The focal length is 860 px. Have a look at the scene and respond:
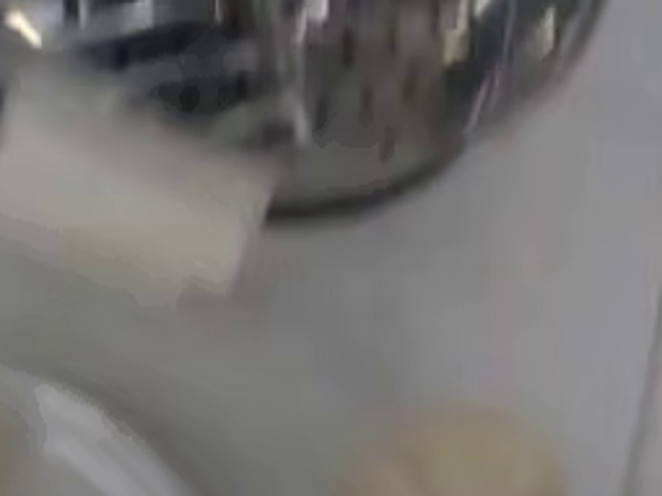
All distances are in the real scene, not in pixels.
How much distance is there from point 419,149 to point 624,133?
31.3 centimetres

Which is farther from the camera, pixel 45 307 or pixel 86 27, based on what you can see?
pixel 45 307

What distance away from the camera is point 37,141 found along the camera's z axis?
276 mm

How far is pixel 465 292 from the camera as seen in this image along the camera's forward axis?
21.96 inches

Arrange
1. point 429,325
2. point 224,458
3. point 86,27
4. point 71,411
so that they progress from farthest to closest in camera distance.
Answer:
point 429,325, point 224,458, point 71,411, point 86,27

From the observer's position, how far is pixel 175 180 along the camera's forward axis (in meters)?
0.29

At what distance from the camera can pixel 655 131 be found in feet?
2.13

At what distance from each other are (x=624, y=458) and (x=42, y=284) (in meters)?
0.39

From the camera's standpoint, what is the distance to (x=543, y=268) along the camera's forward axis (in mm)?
585

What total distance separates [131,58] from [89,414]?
0.586 ft

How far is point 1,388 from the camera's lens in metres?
0.42

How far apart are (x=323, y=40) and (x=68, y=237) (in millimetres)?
156

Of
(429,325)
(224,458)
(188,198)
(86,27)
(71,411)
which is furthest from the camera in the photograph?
(429,325)

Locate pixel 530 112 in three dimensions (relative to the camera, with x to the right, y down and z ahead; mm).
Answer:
(142, -94, 609)

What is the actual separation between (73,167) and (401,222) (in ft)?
0.99

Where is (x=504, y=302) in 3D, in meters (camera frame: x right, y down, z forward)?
(0.117, 0.037, 0.566)

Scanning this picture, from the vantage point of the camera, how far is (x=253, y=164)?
11.77 inches

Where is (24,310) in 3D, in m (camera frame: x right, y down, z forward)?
(-0.156, 0.033, 0.451)

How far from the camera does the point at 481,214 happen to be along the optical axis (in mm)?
578

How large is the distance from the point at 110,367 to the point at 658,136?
43.9cm

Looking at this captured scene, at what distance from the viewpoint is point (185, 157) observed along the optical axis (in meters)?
0.29

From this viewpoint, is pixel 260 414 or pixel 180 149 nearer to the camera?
pixel 180 149
